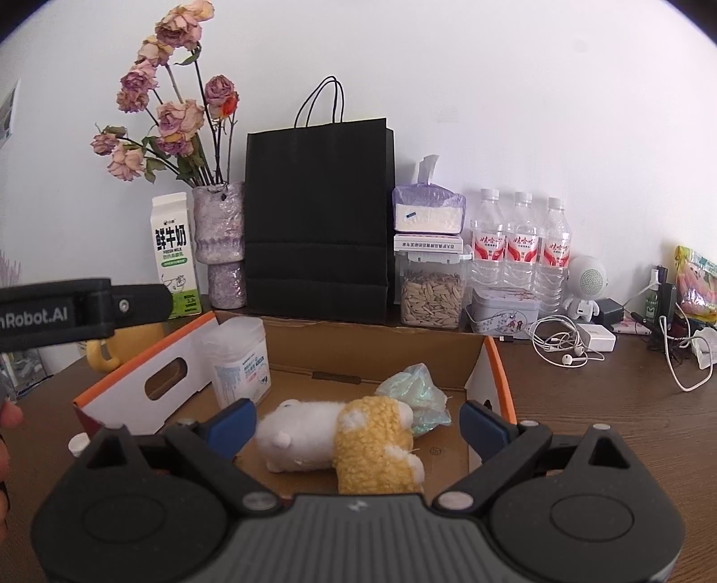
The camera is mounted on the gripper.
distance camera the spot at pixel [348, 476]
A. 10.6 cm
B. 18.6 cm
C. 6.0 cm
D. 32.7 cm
B.
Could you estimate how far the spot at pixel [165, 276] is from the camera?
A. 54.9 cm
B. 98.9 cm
A.
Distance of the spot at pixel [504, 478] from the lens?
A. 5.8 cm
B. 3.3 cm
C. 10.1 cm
A.
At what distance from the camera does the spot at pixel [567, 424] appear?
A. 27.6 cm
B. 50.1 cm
A.
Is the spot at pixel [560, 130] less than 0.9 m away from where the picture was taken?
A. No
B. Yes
B.
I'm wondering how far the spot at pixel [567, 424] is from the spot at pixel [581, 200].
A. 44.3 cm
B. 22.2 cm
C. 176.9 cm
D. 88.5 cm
A.
